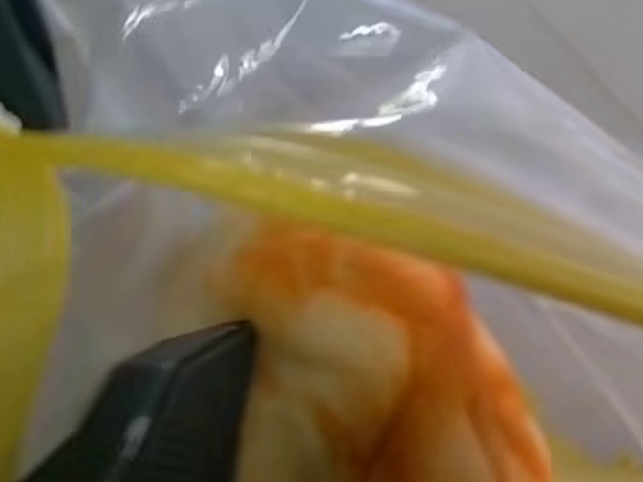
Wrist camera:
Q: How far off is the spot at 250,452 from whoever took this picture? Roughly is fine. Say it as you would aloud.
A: One hundred three millimetres.
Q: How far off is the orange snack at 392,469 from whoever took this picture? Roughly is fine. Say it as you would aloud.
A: Ninety-six millimetres.
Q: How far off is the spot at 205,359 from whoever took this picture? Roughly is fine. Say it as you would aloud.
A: Eighty-six millimetres.
